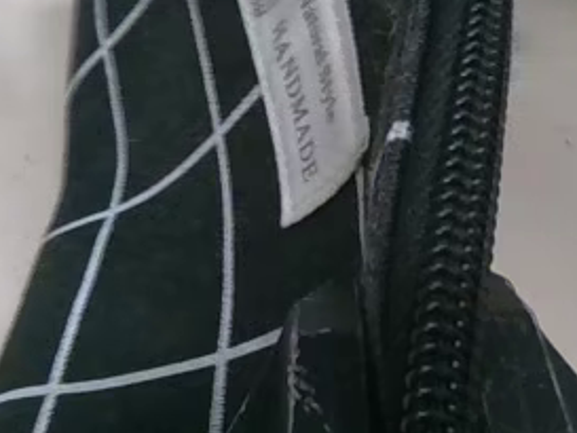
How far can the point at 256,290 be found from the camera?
12.5 cm

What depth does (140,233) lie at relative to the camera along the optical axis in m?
0.153

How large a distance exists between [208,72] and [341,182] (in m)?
0.057

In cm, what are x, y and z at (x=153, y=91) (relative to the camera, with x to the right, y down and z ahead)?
(-2.7, -2.5, 17.2)

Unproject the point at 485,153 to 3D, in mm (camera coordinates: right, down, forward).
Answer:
(18, -6, 75)

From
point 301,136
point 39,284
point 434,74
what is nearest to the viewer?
point 434,74

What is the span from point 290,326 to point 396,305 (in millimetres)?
10

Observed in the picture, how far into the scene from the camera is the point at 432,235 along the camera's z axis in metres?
0.072

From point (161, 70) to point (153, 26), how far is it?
1.3cm

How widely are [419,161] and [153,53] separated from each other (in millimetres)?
110

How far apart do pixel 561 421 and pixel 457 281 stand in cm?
1.4

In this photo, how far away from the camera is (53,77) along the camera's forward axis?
21.2 cm

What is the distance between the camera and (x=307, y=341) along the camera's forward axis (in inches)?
2.88

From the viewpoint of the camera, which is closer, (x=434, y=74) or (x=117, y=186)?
(x=434, y=74)

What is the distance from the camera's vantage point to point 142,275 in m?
0.145

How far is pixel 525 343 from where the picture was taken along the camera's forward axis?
71mm

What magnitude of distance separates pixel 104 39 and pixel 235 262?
0.086 m

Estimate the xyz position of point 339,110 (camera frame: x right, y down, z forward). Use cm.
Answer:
(0.7, -1.4, 10.9)

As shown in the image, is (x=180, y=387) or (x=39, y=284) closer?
(x=180, y=387)

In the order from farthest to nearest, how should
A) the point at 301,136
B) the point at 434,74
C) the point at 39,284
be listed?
the point at 39,284 → the point at 301,136 → the point at 434,74

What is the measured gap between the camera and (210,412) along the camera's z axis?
0.398 ft

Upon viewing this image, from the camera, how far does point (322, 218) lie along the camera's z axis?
0.369 feet
